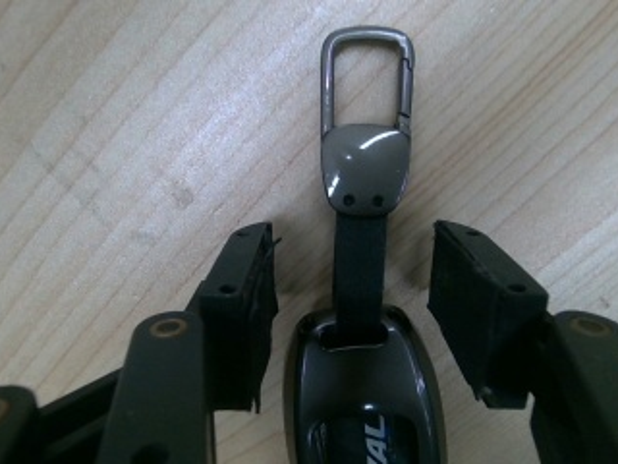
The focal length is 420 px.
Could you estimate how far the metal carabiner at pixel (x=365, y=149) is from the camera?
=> Roughly 83 millimeters from the viewpoint.
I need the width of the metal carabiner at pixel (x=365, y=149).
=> I'd say 20 millimeters.
